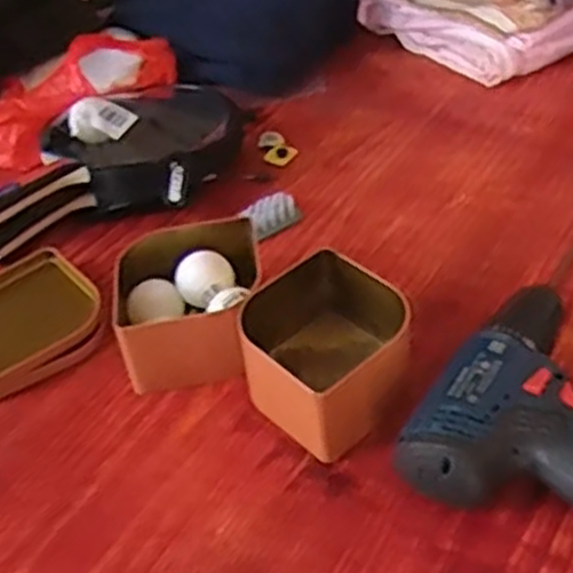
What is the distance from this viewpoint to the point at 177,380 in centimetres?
58.6

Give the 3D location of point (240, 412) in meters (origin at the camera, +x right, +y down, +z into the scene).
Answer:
(-0.030, 0.081, 0.573)

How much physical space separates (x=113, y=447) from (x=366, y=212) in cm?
28.2

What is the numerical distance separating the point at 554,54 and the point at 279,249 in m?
0.382

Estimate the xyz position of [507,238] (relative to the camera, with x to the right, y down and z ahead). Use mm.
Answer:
(170, -37, 665)

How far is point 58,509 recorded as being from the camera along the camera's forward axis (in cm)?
53.5

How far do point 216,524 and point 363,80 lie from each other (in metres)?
0.525

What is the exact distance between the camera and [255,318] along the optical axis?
1.892 feet

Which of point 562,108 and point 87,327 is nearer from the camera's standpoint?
point 87,327

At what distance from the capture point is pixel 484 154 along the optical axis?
2.478 ft

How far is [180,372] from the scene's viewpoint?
58.3 centimetres

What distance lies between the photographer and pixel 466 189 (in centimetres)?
72.1

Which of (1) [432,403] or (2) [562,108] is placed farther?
(2) [562,108]

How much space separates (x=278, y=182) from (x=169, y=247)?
0.572 ft

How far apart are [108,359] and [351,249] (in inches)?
7.98

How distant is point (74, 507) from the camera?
534 mm

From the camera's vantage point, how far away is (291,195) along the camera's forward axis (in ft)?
2.403

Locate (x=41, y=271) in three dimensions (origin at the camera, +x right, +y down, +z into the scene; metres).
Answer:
(-0.186, -0.012, 0.671)

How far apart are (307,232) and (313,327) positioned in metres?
0.114

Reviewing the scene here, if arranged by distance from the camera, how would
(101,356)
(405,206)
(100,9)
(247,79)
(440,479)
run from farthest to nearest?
(100,9) → (247,79) → (405,206) → (101,356) → (440,479)

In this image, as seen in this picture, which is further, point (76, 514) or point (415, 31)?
point (415, 31)

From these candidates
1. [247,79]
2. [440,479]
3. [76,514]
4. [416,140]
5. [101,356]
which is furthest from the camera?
[247,79]

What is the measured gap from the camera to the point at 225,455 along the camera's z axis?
54.7 centimetres
